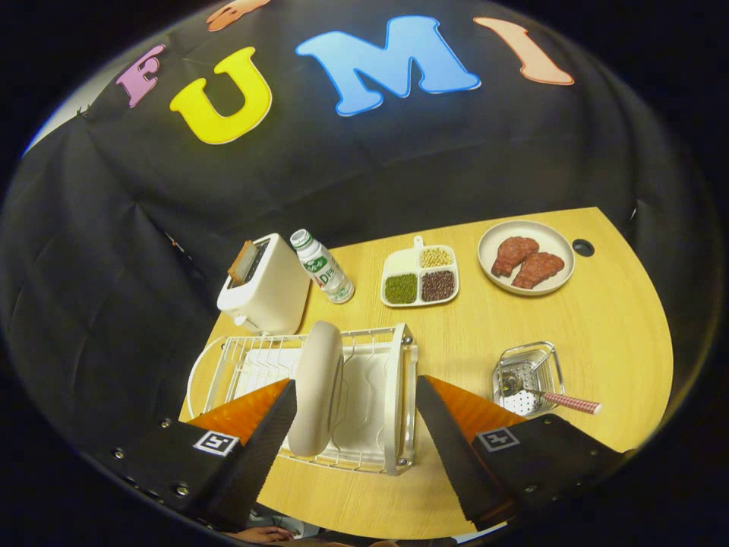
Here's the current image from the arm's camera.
What's farther from the viewpoint: the point at (512,122) or the small basket at (528,373)?
A. the small basket at (528,373) B. the point at (512,122)
=> B
Can you tell me which is farther away, the point at (248,269) or the point at (399,241)?
A. the point at (248,269) B. the point at (399,241)
=> B
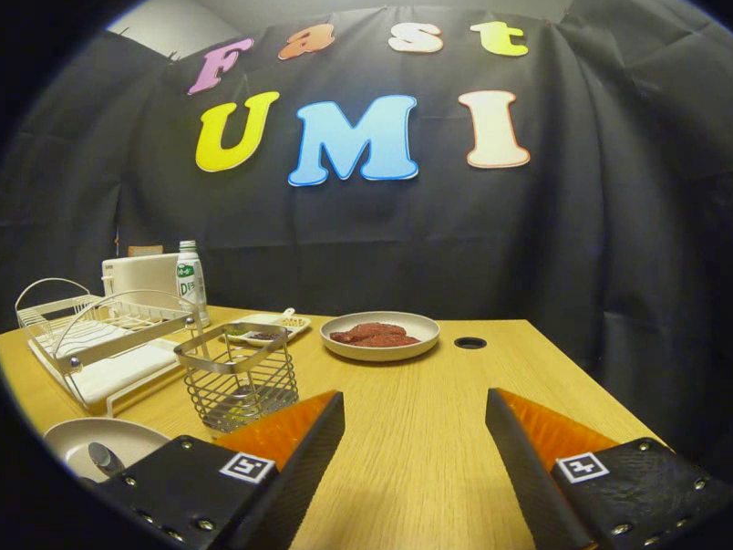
What's farther from the viewpoint: the point at (369,456) or the point at (416,64)?
A. the point at (416,64) B. the point at (369,456)
=> A
Can you tell me which is farther away, the point at (387,221) or the point at (489,379)?
A. the point at (489,379) B. the point at (387,221)
=> B
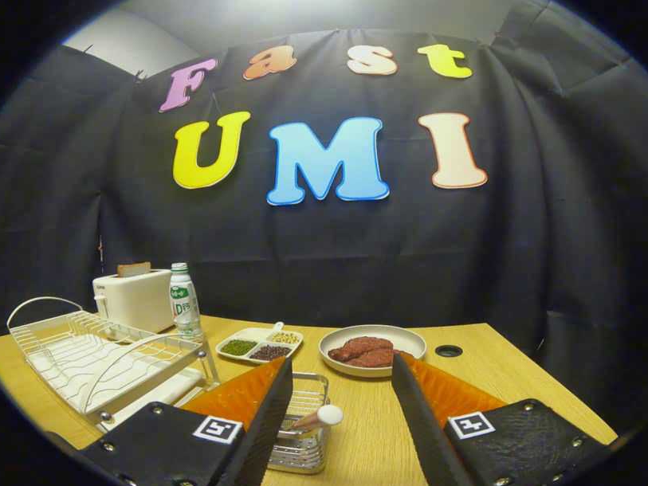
What's farther from the viewpoint: the point at (257,421) or the divided snack tray at (256,341)?
A. the divided snack tray at (256,341) B. the point at (257,421)
=> A
Can you tell me which is farther away, the point at (360,360) or the point at (553,159)?
A. the point at (360,360) B. the point at (553,159)
=> B
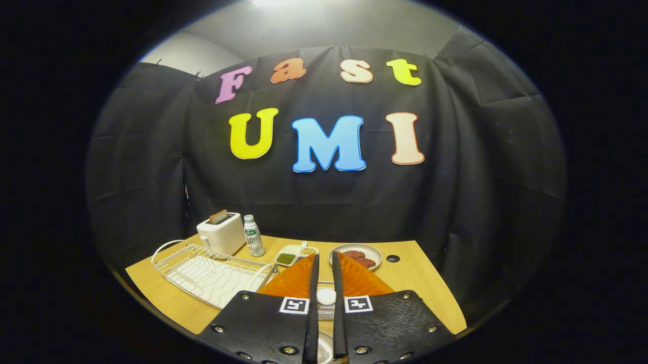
What's farther from the viewpoint: the dish rack at (212,275) or the point at (434,86)?
A. the point at (434,86) B. the dish rack at (212,275)
=> A
